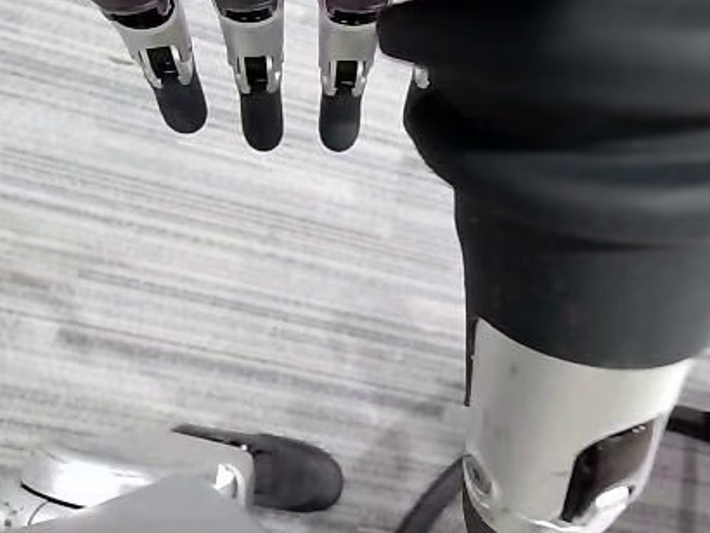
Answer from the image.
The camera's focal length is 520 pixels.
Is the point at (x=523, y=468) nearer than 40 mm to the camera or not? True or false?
False
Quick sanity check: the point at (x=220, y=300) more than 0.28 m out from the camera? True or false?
True
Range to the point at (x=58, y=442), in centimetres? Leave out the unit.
48.2
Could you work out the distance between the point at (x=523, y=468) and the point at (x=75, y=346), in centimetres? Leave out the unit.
52.4
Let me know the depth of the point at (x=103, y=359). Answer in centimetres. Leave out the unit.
51.4
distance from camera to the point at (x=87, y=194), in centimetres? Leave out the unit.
55.6
